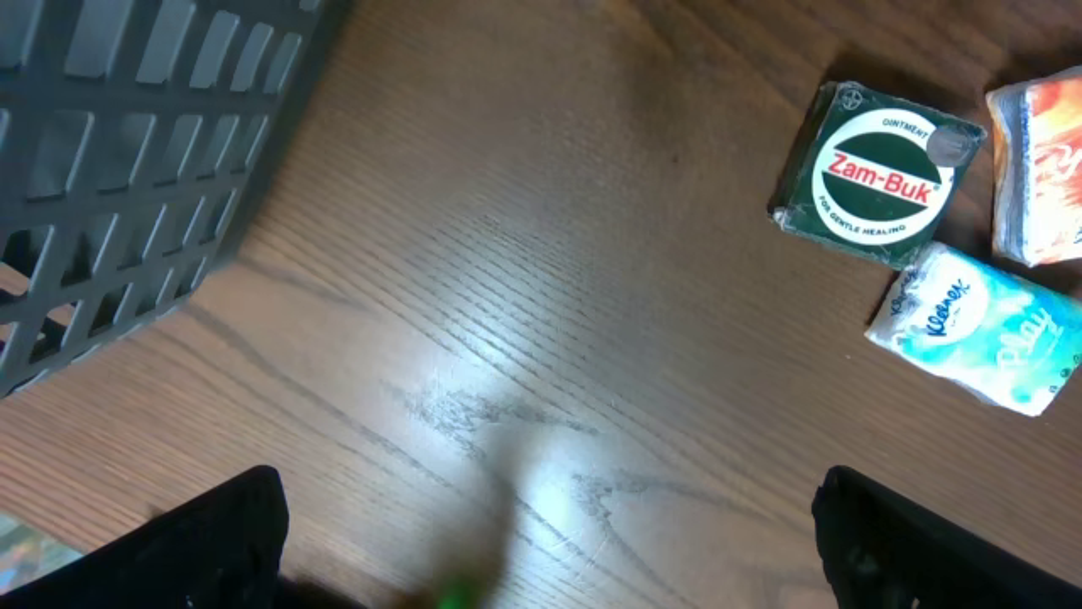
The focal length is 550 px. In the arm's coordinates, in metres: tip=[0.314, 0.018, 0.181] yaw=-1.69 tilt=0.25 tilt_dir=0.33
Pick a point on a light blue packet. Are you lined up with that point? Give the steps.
Light blue packet: at (983, 327)
Going straight down, the gripper lands at: (583, 284)
Offset right in the picture: about 0.172 m
Offset up in the picture: about -0.006 m
Picture right, in the arm's axes = (cos(yaw), sin(yaw)) = (cos(-1.69), sin(-1.69)) = (-0.119, -0.993)
Picture up, in the arm's axes = (-sin(yaw), cos(yaw)) = (0.993, -0.119)
Move = offset right * picture right + offset up * picture up = 0.172 * (-0.119, -0.993) + (-0.006) * (0.993, -0.119) = (-0.026, -0.170) m
Goal = tip + move = (0.314, 0.018) + (-0.026, -0.170) = (0.288, -0.152) m
Distance to move = sqrt((-0.026)^2 + (-0.170)^2) = 0.172 m
Lined up (within 0.02 m)? 0.172 >= 0.02, so no
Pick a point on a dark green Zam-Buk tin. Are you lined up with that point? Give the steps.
Dark green Zam-Buk tin: at (885, 153)
Going straight down, the gripper lands at: (583, 284)
Offset right in the picture: about 0.124 m
Offset up in the picture: about 0.066 m
Picture right, in the arm's axes = (cos(yaw), sin(yaw)) = (cos(-1.69), sin(-1.69)) = (-0.119, -0.993)
Picture up, in the arm's axes = (-sin(yaw), cos(yaw)) = (0.993, -0.119)
Move = offset right * picture right + offset up * picture up = 0.124 * (-0.119, -0.993) + 0.066 * (0.993, -0.119) = (0.051, -0.131) m
Goal = tip + move = (0.314, 0.018) + (0.051, -0.131) = (0.365, -0.113) m
Distance to move = sqrt(0.051^2 + (-0.131)^2) = 0.141 m
Lined up (within 0.02 m)? 0.141 >= 0.02, so no
